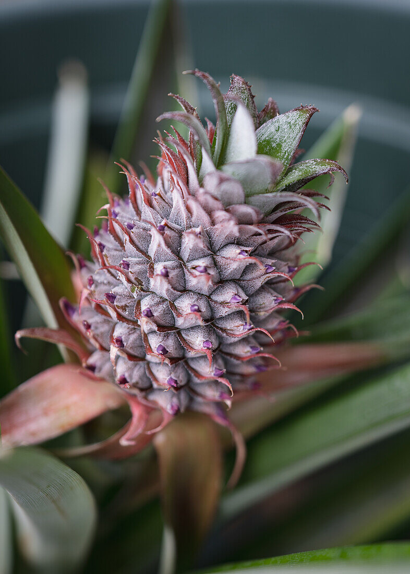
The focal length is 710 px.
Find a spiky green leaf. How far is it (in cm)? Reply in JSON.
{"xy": [307, 173], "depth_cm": 18.1}
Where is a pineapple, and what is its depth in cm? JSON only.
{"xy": [200, 259], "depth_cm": 18.4}
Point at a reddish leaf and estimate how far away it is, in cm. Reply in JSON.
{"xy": [189, 476], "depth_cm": 22.2}
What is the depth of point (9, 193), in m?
0.194
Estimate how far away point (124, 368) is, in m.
0.196
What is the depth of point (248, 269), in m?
0.188
